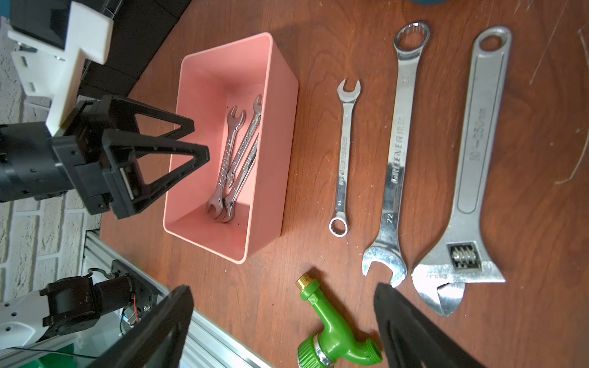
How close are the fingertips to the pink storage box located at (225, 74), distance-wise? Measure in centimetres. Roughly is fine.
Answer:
31 cm.
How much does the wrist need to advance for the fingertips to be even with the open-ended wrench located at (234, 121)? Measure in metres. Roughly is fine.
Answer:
0.28 m.
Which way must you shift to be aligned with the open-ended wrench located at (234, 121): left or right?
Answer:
Left.
